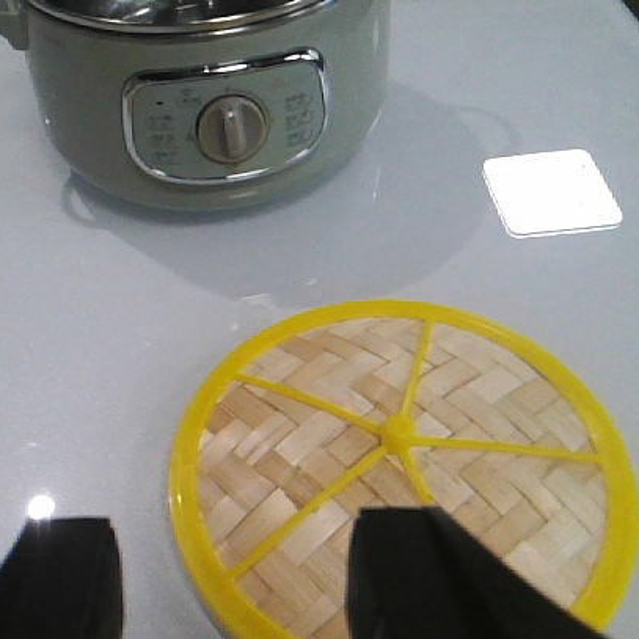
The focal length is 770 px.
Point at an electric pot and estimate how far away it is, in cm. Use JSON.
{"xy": [181, 102], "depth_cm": 43.7}
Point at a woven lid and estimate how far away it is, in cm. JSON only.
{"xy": [376, 404], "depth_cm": 38.0}
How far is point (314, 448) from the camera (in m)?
0.370
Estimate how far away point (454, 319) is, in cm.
43.1
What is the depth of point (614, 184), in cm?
52.3
